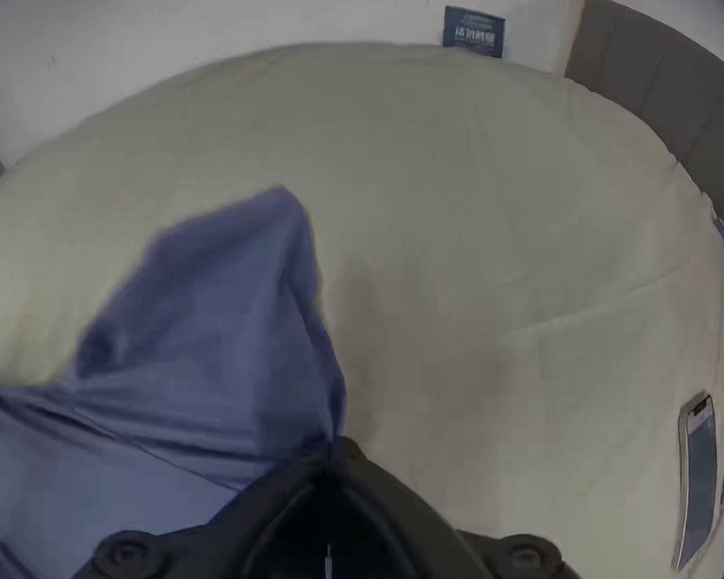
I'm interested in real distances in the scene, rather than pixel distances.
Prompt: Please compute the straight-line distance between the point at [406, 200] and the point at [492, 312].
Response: The vector from the point at [406, 200] to the point at [492, 312] has a length of 9.5 cm.

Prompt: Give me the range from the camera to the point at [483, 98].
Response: The point at [483, 98] has a depth from the camera of 31.4 cm.

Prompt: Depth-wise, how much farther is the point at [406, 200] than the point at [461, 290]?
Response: Along the optical axis, the point at [406, 200] is offset behind the point at [461, 290] by 3.5 cm.

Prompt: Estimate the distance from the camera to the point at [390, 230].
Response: In this image, the depth of the point at [390, 230] is roughly 18.0 cm.

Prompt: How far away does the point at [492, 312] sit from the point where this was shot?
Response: The point at [492, 312] sits 15.3 cm from the camera.

